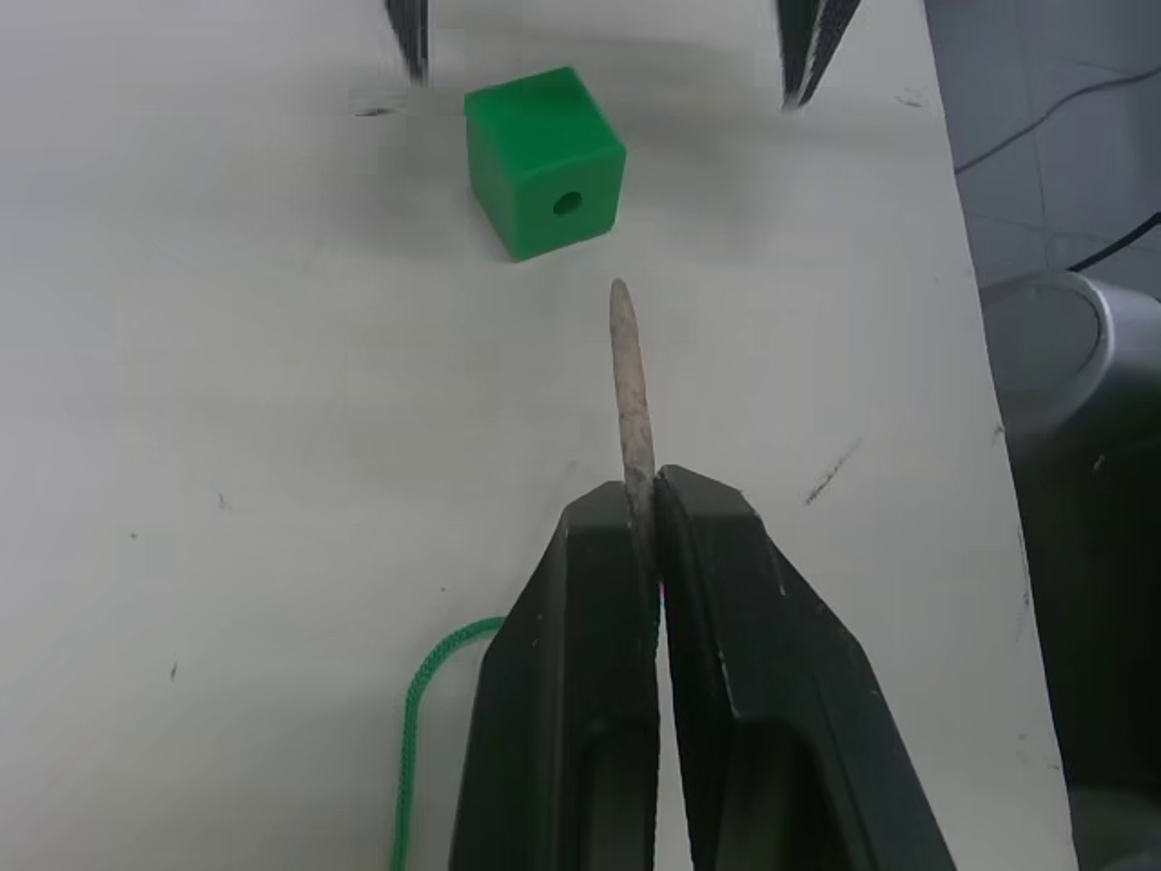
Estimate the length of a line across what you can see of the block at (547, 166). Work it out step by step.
True span ≈ 3.8 cm
Opposite edges: (520, 80), (572, 241)
Span in pixels = √((572 - 520)² + (241 - 80)²) = 169 px
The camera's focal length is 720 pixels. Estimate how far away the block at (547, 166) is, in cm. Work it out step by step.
Depth = focal length · true span / span in pixels = 720 · 3.8 / 169 = 16.2 cm
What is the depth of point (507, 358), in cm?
16.3
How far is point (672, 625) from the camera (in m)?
0.08
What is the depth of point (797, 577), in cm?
7.2
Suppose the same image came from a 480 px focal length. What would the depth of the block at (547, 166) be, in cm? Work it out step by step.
Depth = focal length · true span / span in pixels = 480 · 3.8 / 169 = 10.8 cm
